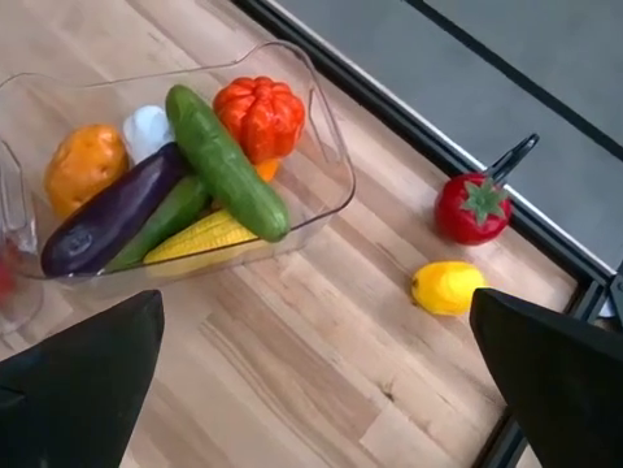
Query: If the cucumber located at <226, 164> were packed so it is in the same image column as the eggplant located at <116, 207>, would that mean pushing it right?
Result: No
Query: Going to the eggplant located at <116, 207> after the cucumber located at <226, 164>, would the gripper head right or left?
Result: Left
